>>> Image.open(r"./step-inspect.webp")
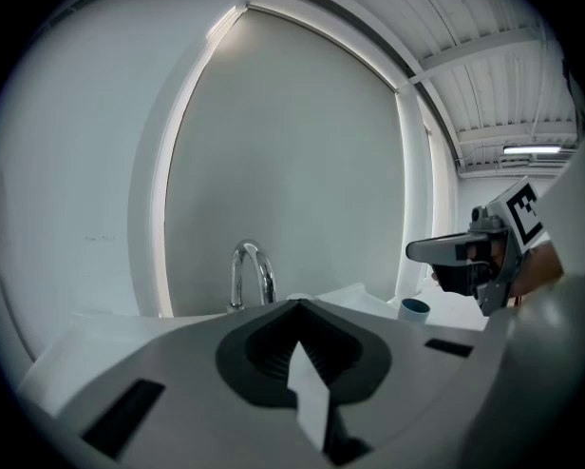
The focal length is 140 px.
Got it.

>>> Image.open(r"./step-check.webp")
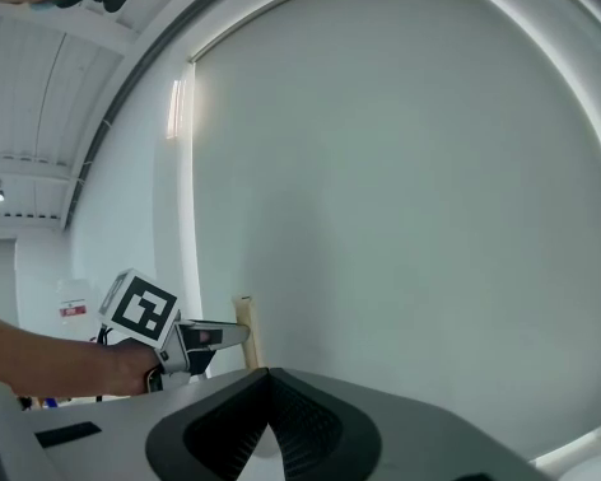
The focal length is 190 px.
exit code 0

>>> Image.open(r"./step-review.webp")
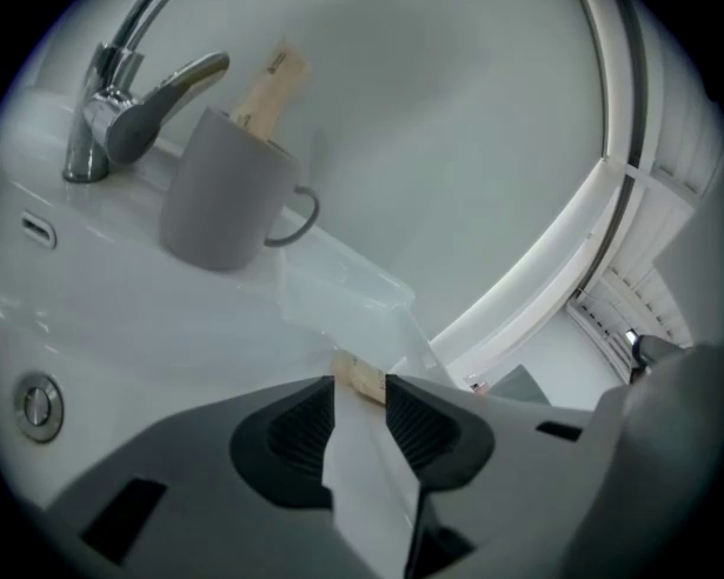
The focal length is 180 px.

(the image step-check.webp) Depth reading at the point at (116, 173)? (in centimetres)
83.4 cm

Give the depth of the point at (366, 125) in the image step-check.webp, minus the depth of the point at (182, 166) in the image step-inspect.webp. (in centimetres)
12.6 cm

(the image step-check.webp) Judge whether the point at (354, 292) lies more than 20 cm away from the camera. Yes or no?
Yes

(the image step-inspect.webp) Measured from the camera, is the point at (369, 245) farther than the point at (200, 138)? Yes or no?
Yes

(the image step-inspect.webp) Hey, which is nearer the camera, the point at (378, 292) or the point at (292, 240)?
The point at (292, 240)

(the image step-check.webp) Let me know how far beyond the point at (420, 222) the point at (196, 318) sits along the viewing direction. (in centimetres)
18.3 cm

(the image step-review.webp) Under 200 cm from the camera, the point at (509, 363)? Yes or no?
No

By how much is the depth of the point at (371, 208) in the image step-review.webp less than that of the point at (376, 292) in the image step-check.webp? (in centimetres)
5.7 cm

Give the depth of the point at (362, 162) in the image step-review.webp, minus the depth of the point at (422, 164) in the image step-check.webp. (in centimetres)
-12.6 cm

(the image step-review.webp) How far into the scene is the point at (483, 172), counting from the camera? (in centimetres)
38.1 cm

